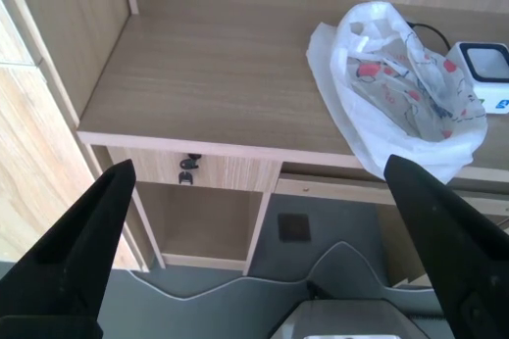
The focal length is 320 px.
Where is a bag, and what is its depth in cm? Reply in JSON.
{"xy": [405, 83], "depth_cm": 57.2}
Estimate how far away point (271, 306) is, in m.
1.031
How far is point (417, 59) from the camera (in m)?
0.550
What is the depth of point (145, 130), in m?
0.466
